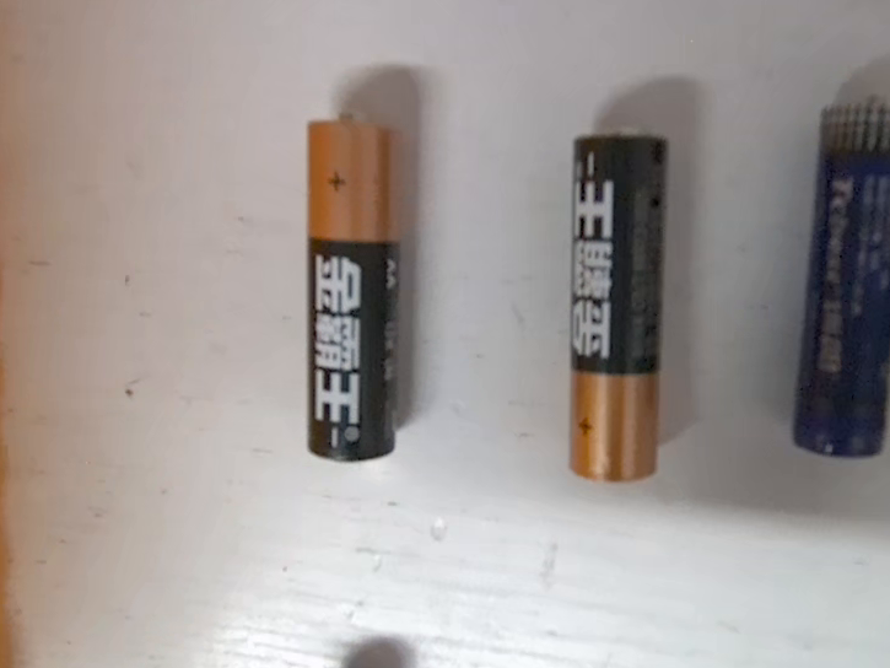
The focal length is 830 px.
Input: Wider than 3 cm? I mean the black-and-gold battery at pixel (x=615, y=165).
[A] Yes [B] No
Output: B
